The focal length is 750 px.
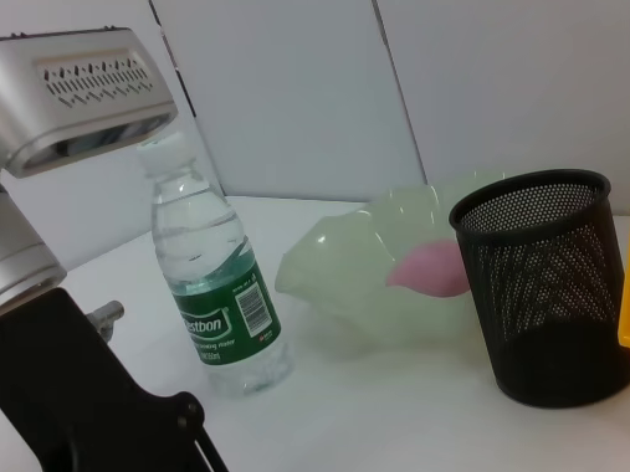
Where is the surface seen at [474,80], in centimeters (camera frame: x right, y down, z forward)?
(13.5, -13.3, 63.4)

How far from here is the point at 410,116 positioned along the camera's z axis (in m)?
0.714

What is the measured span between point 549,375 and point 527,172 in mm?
291

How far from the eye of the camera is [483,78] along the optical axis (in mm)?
625

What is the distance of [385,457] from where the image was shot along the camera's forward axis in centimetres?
39.7

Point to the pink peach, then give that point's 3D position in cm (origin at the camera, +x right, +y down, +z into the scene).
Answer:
(433,268), at (7.7, 2.2, 48.9)

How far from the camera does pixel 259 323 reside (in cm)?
49.8

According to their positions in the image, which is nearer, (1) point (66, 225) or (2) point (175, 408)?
(2) point (175, 408)

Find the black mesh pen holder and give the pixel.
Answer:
[547, 286]

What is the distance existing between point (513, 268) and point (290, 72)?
0.516 metres

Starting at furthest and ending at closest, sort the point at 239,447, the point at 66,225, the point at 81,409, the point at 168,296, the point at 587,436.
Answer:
the point at 66,225, the point at 168,296, the point at 239,447, the point at 587,436, the point at 81,409

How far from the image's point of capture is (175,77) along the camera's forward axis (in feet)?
3.335

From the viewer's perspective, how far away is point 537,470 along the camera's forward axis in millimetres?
352

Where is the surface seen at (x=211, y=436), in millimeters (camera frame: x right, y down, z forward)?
(-64, 125, 477)

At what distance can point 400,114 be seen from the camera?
724mm

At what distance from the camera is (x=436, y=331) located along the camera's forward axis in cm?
48.1

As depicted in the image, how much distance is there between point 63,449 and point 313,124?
59.1 centimetres

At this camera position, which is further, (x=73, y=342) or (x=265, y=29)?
(x=265, y=29)

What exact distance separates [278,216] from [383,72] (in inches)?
9.47

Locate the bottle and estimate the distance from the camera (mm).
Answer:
(218,298), 484 mm
